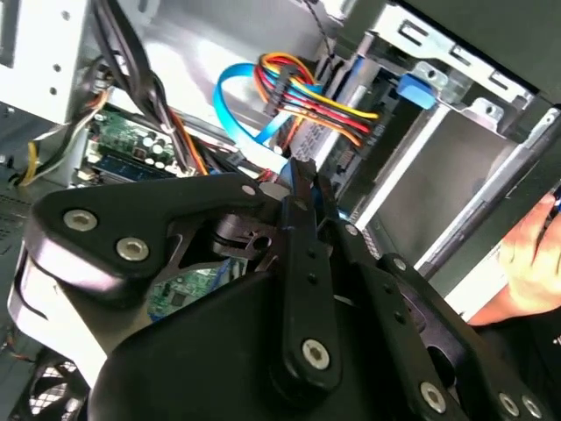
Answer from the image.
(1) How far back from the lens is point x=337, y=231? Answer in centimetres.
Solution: Around 12.2 cm
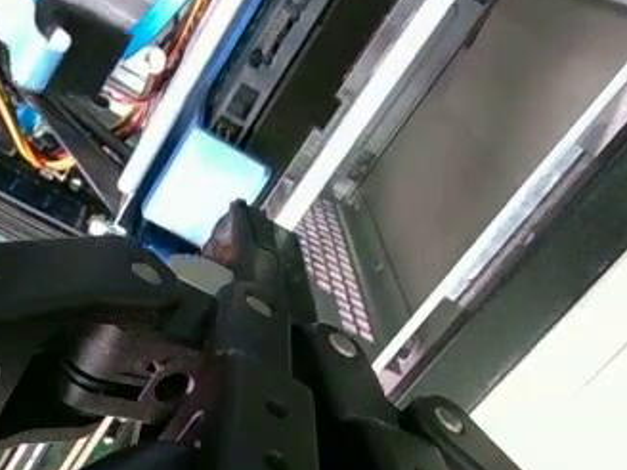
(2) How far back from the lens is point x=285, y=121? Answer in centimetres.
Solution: Around 18.3 cm
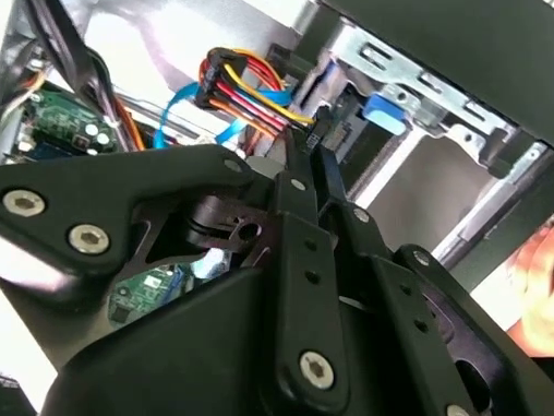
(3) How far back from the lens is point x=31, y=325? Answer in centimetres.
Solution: Around 6.5 cm
